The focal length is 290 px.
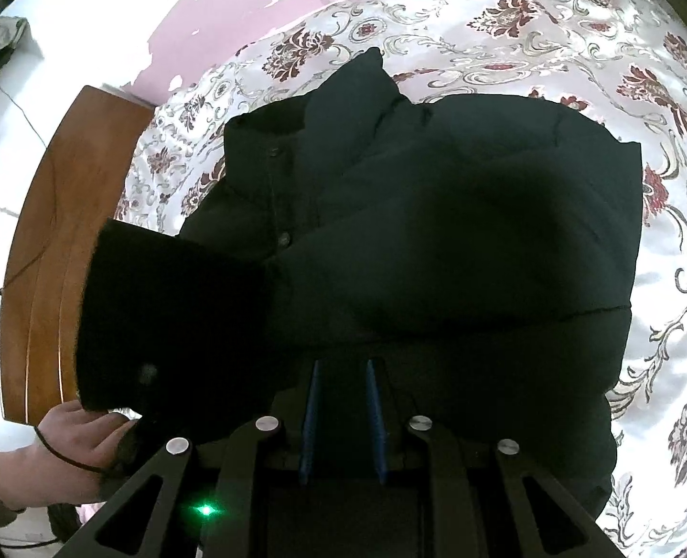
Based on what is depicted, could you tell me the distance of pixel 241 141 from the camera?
297 mm

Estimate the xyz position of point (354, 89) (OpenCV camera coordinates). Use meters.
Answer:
(0.011, -0.168, 0.221)

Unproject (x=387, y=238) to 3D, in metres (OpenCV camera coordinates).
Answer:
(0.025, -0.023, 0.165)

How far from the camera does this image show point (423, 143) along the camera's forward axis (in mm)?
189

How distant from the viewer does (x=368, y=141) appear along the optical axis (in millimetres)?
222

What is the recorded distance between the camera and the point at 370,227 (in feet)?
0.563

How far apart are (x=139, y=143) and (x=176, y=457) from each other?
133.7 centimetres

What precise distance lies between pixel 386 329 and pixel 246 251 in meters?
0.175

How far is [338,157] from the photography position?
234 millimetres

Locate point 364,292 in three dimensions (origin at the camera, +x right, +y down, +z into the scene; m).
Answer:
(0.012, 0.007, 0.164)

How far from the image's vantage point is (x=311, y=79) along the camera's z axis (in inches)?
17.59

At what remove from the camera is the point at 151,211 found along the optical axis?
2.617 ft

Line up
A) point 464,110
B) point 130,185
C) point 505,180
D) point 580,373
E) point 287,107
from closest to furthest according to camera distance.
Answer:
point 580,373, point 505,180, point 464,110, point 287,107, point 130,185

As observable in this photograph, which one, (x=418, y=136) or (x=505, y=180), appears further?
(x=418, y=136)

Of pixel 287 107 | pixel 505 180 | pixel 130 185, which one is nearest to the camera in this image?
pixel 505 180

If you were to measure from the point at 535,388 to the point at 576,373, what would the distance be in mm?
26

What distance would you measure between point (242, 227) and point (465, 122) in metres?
0.231

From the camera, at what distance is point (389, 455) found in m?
0.068

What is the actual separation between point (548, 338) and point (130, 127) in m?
1.509

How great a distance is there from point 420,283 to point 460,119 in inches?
4.93

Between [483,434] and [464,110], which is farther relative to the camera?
[464,110]

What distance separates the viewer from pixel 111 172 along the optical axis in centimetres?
88.8

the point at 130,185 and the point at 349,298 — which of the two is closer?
the point at 349,298
